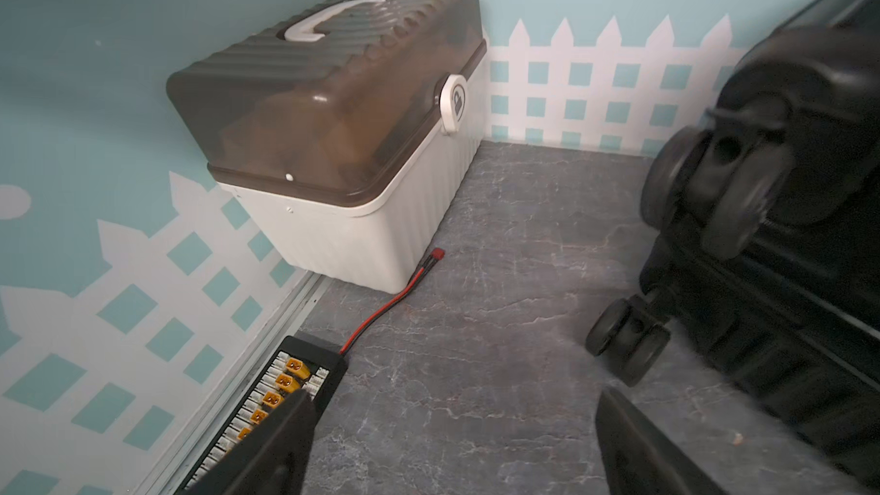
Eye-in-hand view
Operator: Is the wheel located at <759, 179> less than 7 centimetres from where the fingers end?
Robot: no
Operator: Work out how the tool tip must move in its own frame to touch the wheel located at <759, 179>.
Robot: 13.8 centimetres right, 4.0 centimetres up, 7.6 centimetres forward
